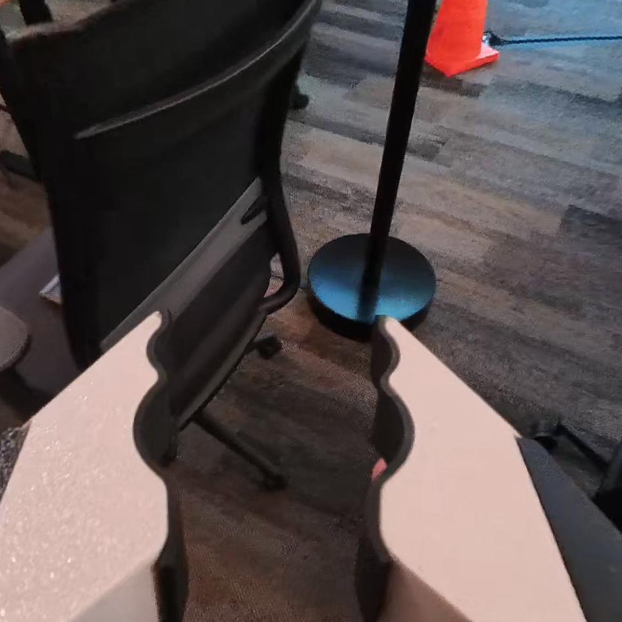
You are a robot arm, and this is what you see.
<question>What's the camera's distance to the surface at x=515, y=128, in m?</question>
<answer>2.213 m</answer>
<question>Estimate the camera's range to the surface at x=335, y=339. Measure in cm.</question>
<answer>149.1 cm</answer>
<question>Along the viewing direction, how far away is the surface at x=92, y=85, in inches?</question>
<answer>14.5 in</answer>
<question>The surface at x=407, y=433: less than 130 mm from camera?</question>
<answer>yes</answer>
